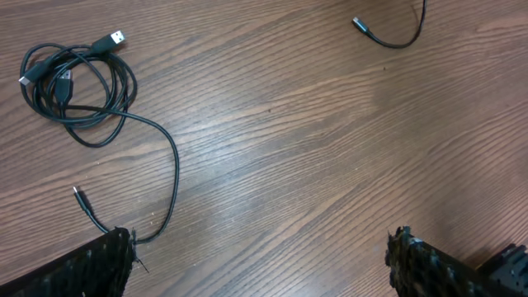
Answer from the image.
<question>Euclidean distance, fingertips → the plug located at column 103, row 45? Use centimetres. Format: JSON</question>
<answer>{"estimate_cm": 33.4}</answer>
